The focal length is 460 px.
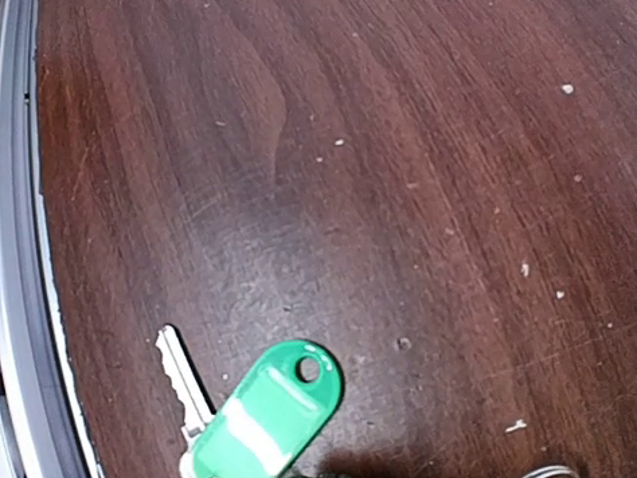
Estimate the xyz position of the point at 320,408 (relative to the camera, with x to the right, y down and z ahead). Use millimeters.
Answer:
(1, 39, 101)

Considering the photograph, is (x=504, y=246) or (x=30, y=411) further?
(x=30, y=411)

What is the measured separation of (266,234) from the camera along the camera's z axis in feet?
0.379

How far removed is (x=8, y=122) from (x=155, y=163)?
99mm

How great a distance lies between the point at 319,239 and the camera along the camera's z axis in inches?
4.37

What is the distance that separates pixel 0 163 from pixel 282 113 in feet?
0.431

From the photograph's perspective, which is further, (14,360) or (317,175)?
(14,360)

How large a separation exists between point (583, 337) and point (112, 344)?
0.126 metres

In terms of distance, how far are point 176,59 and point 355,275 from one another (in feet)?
0.312

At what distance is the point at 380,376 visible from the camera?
9.9cm

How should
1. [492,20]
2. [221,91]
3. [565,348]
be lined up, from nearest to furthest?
[565,348], [492,20], [221,91]

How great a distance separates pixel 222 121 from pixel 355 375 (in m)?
0.079

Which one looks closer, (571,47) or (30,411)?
(571,47)

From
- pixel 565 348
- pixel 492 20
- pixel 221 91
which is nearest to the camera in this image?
pixel 565 348

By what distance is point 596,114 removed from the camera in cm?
9.6

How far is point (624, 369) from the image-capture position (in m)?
0.083

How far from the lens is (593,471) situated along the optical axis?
0.261 feet

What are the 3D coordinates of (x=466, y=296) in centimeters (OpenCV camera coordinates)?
(3.3, 1.3, 9.7)

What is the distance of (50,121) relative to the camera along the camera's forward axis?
6.16 inches

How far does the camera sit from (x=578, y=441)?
0.082 m

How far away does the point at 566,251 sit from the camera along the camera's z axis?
0.304 feet

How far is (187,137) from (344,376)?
0.082 m

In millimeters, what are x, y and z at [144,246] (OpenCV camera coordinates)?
(-51, 2, 127)
